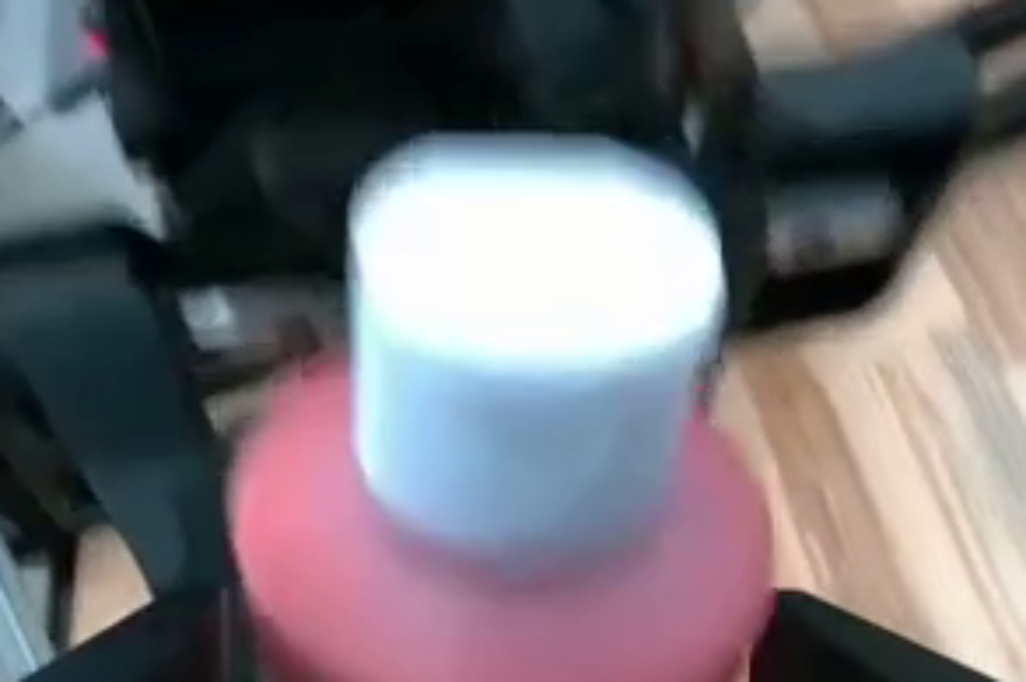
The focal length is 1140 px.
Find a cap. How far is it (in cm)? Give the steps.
Position in the image: (537, 239)
Endpoints: (355, 351), (712, 351)
Size in pixels = 712 - 355 = 357 px
Real size ~ 2.6 cm
Depth = focal length * real size / size in pixels = 1140 * 2.6 / 357 = 8.3 cm
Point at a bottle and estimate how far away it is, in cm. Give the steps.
Position in the image: (505, 554)
Endpoints: (252, 624), (768, 568)
Size in pixels = sqrt((768 - 252)**2 + (624 - 568)**2) = 519 px
Real size ~ 4.4 cm
Depth = focal length * real size / size in pixels = 1140 * 4.4 / 519 = 9.7 cm
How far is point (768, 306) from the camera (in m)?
0.19
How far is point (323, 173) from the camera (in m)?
0.16
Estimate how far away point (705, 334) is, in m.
0.08
